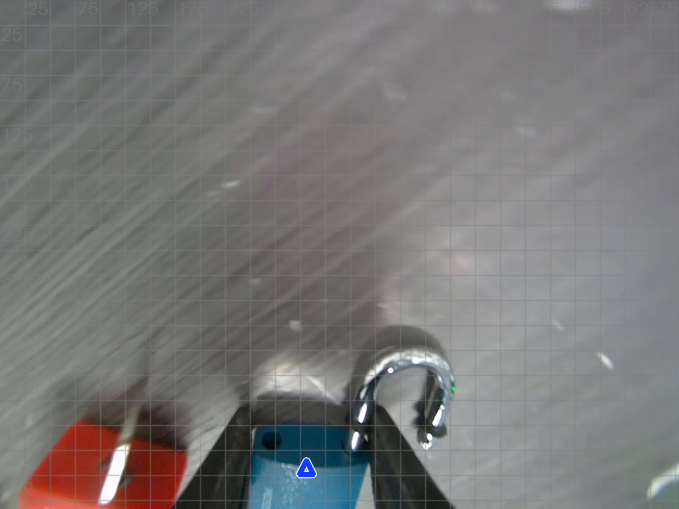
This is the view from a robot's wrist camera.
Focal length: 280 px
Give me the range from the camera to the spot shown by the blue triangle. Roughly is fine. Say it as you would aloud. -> Three inches.
